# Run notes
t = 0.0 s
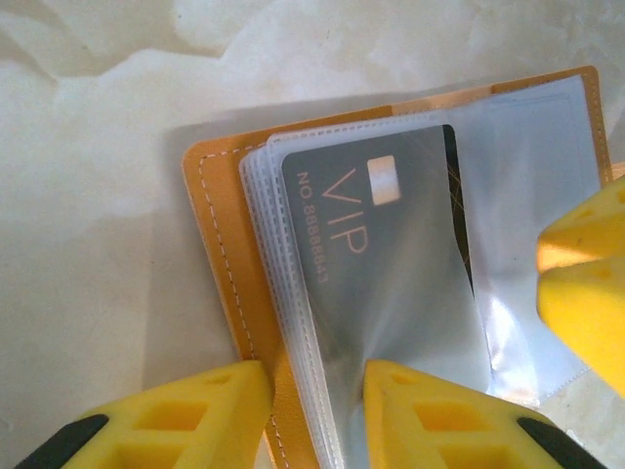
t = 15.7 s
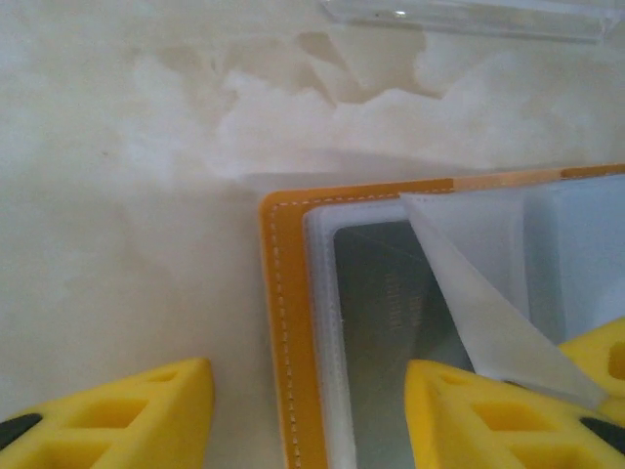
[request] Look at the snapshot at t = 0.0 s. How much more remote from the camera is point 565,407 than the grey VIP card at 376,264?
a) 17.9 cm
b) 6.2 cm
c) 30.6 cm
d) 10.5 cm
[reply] b
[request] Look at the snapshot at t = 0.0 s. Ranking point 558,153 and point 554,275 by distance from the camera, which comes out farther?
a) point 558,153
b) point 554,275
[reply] a
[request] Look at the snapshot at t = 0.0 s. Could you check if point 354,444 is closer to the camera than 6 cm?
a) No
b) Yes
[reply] a
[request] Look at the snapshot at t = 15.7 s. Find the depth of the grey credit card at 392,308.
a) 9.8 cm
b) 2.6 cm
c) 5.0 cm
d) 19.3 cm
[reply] a
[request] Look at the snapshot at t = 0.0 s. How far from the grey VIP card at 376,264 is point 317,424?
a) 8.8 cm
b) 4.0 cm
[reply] b
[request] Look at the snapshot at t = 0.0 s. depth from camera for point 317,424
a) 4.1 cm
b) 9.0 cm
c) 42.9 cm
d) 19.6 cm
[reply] b
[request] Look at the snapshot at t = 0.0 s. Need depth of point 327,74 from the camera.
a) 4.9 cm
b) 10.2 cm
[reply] b
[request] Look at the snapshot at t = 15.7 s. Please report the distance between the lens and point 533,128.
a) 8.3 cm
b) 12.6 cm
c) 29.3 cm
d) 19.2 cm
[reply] b
